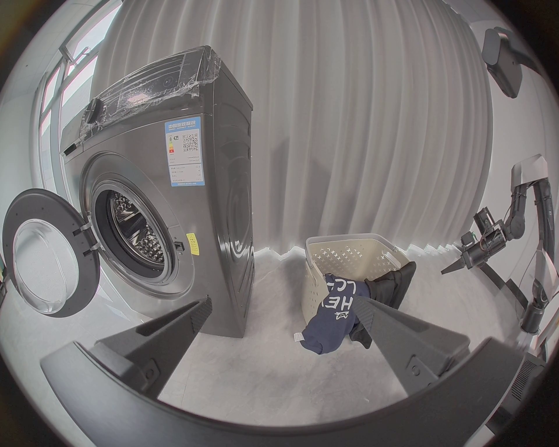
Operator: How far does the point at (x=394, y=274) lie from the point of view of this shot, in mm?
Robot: 407 millimetres.
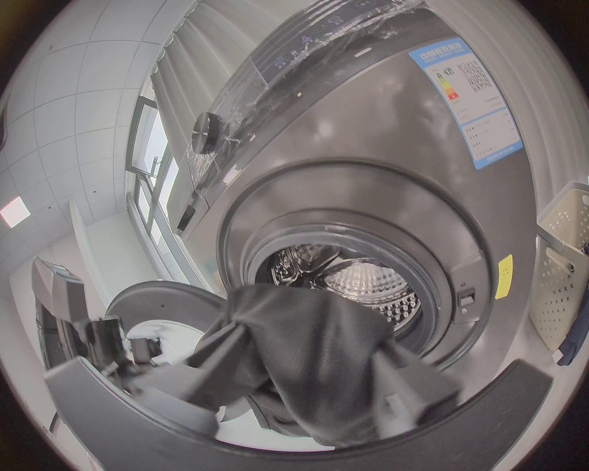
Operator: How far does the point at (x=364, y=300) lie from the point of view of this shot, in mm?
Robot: 520 millimetres.
